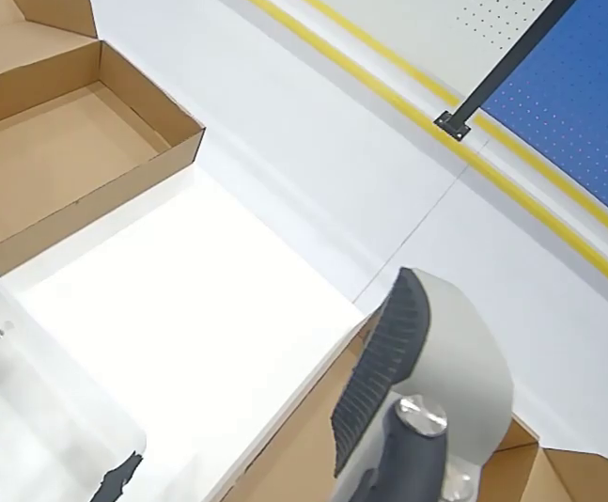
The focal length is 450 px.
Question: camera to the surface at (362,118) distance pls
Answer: The camera is 201.7 centimeters from the surface at (362,118).

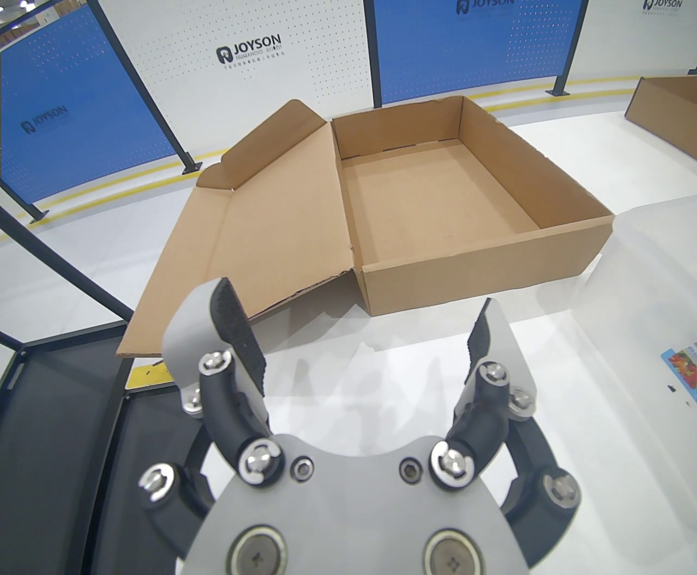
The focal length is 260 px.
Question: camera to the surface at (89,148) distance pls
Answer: The camera is 165.8 centimeters from the surface at (89,148).

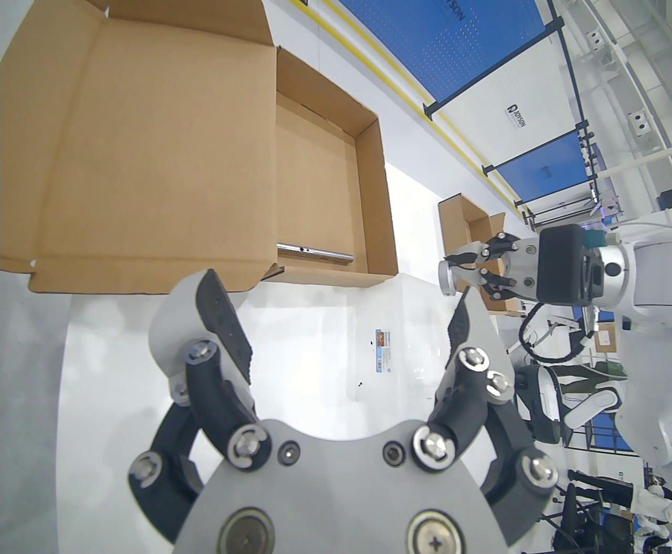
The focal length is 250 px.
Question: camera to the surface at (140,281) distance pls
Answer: The camera is 18.8 centimeters from the surface at (140,281).

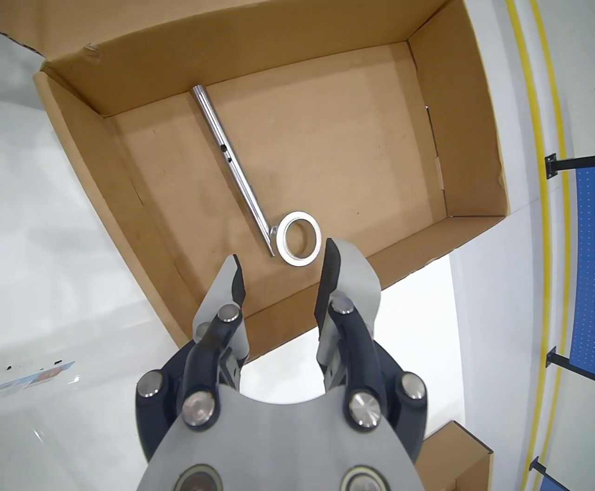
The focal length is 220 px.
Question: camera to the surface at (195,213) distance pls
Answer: The camera is 19.8 centimeters from the surface at (195,213).

